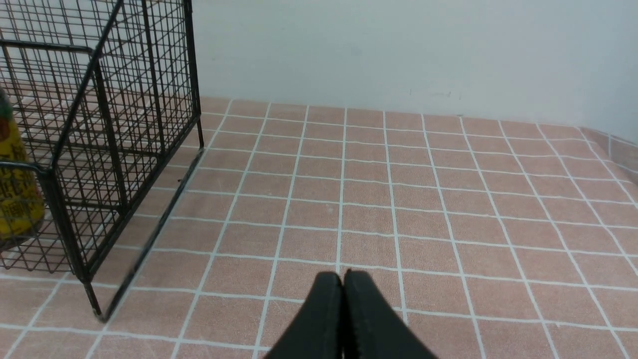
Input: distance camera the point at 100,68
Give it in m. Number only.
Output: 0.267
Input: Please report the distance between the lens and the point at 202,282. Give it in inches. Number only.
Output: 13.0
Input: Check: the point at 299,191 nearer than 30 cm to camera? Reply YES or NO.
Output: NO
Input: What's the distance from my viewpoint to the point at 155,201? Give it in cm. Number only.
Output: 40.2
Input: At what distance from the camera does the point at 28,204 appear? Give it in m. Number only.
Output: 0.286
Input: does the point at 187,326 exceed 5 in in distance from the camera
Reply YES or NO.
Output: YES
